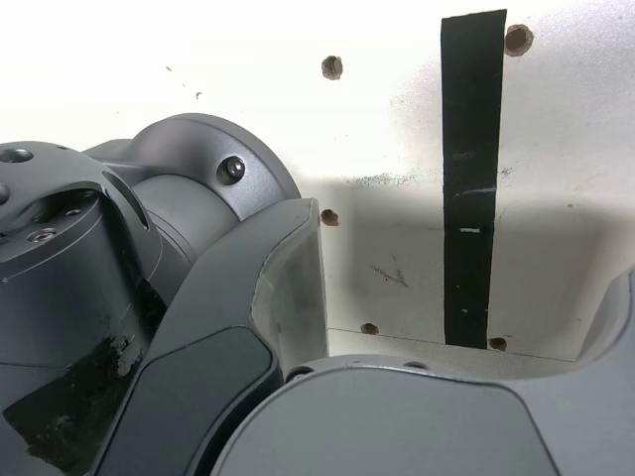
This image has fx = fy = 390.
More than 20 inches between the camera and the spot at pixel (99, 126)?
No.

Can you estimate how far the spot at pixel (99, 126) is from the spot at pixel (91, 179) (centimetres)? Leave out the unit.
12.1

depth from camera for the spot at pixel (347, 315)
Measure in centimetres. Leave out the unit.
21.5

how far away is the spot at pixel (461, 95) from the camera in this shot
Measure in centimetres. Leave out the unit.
14.0

